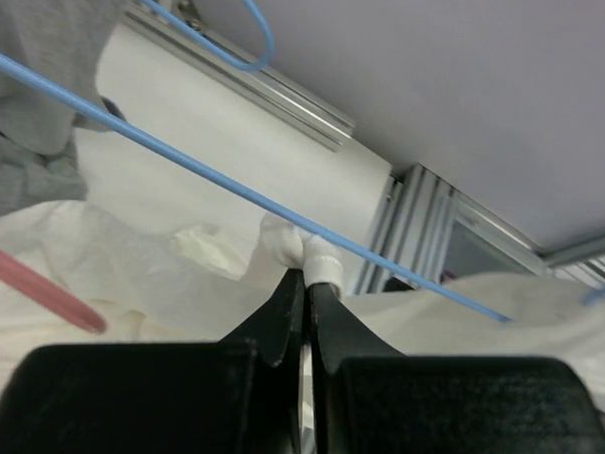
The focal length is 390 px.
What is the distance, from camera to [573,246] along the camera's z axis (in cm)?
63.9

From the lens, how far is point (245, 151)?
0.516 m

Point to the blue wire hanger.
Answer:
(178, 159)

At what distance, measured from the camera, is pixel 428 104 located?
532 mm

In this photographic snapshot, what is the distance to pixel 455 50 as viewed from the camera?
18.00 inches

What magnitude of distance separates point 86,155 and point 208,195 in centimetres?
13.9

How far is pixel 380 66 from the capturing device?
508 millimetres

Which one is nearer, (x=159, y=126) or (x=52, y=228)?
(x=52, y=228)

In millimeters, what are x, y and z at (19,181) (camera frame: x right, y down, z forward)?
(-272, -43, 372)

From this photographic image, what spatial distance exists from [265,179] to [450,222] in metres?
0.305

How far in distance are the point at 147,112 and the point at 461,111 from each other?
0.406 m

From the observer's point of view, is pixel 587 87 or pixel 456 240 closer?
pixel 587 87

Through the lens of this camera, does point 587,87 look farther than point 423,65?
No

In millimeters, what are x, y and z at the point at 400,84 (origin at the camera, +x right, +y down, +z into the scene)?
(130, -190, 520)

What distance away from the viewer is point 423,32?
455 millimetres

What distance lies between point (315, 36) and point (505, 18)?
222mm

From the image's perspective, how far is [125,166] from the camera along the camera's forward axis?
1.455 feet

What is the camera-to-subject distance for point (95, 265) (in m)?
0.340
